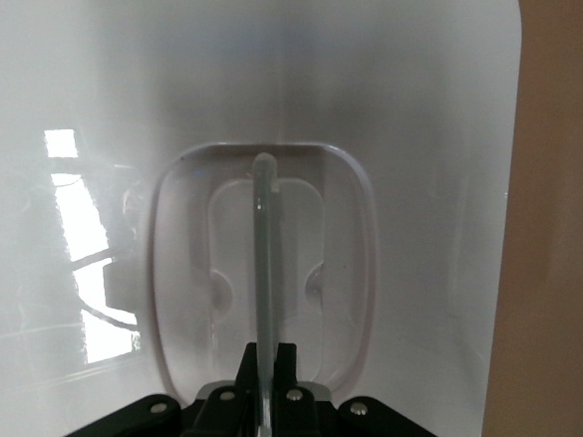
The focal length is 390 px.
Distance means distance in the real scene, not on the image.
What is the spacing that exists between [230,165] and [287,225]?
0.147 feet

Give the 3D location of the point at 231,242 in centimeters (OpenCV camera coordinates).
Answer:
(-3.2, 1.3, 20.6)

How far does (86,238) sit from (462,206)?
0.699 feet

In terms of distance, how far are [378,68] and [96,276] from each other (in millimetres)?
185

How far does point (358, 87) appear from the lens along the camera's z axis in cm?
20.8

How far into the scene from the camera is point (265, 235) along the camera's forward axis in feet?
0.663

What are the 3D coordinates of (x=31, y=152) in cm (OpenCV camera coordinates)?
(-12.3, -3.1, 18.2)

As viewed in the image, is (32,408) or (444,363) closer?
(32,408)

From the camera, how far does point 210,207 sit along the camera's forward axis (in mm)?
203

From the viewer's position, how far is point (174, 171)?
0.199 metres

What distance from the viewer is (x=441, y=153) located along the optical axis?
22.6 centimetres

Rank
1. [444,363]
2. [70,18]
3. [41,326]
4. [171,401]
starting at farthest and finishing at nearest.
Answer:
[444,363] → [41,326] → [70,18] → [171,401]

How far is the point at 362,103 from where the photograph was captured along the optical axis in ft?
0.692

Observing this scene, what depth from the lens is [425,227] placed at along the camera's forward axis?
23.1cm

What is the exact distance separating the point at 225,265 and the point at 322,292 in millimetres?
58

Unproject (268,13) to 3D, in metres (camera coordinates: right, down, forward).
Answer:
(-0.011, -0.103, 0.194)

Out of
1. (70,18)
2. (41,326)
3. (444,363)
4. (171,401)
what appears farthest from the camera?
(444,363)

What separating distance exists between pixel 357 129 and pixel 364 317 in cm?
11.0

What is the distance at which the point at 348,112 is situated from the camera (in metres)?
0.211

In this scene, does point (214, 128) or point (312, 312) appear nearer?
point (214, 128)

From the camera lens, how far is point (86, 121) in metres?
0.188

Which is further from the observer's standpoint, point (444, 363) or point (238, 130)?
point (444, 363)

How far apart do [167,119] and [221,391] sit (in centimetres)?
13.7
